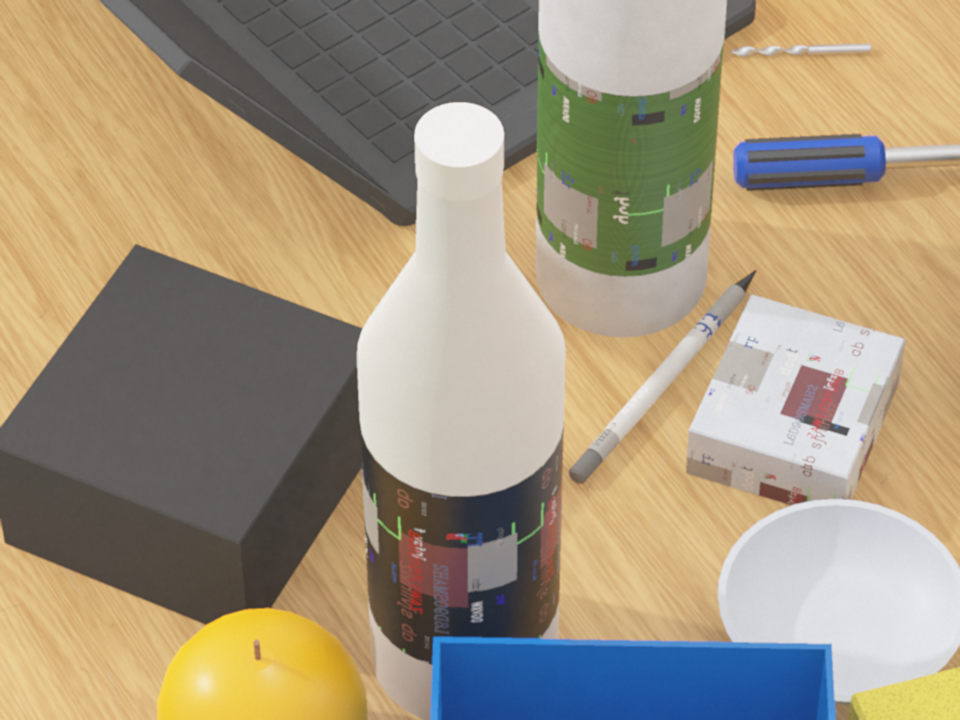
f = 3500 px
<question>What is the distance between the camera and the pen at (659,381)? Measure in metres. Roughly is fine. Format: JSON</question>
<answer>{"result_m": 1.5}</answer>
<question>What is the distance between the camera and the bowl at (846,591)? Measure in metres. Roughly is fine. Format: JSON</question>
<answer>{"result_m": 1.4}</answer>
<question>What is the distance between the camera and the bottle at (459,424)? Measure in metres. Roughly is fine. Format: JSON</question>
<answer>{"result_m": 1.3}</answer>
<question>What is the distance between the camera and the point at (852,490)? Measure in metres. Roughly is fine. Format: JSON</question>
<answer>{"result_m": 1.5}</answer>
